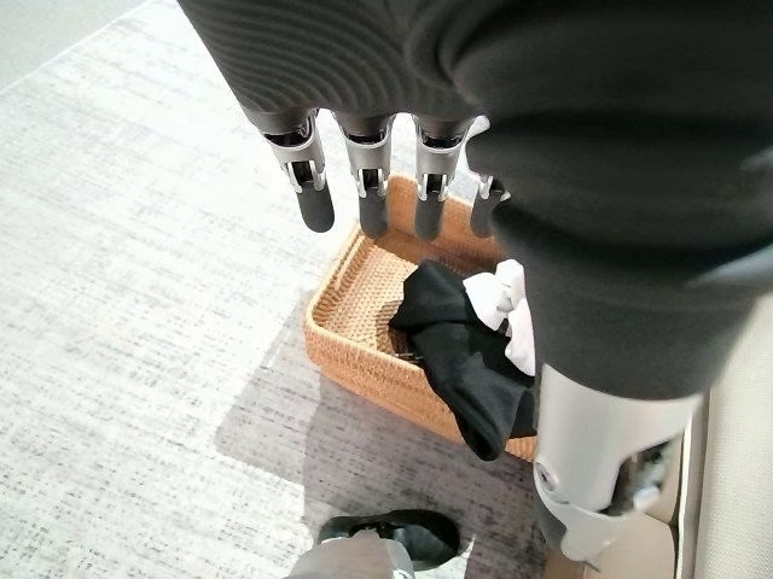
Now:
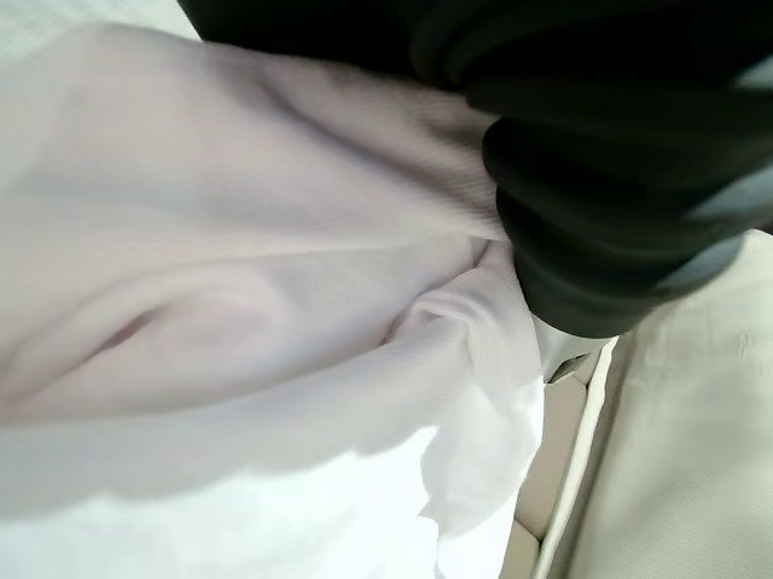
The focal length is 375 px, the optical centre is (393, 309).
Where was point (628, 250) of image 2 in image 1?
on the gripper
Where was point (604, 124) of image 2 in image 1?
on the gripper
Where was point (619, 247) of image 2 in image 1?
on the gripper
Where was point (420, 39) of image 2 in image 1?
on the gripper
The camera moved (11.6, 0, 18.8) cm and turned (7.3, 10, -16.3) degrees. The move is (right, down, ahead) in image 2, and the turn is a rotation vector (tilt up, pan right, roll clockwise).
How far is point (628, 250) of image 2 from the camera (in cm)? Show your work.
In image 1: it moves with the camera, so can't triangulate
Estimated depth ≈ 6.5 cm
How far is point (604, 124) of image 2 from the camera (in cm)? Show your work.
In image 1: it moves with the camera, so can't triangulate
Estimated depth ≈ 5.0 cm
